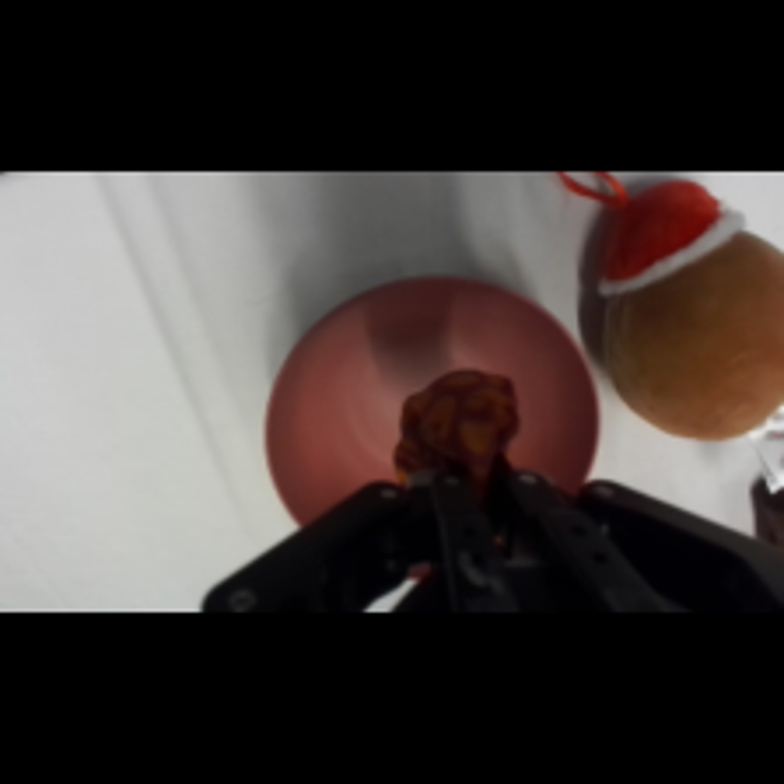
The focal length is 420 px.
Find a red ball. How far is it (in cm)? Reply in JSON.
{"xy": [463, 421], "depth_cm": 14.1}
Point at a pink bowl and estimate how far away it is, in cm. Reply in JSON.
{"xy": [351, 393], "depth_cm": 27.2}
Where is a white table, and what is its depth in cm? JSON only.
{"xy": [141, 351], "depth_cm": 26.4}
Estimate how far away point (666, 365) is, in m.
0.20
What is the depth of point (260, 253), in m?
0.25
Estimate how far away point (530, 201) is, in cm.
23.8
